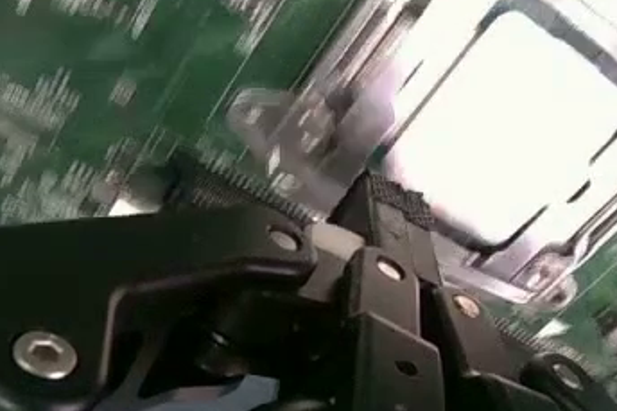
Input: How broad is the cpu? Use centimeters. Reply in plain English.
Output: Around 4.7cm, I'd say.
Input: I'd like the distance from the camera to the cpu. Use centimeters. Reply in plain English.
Output: Depth: 15.5cm.
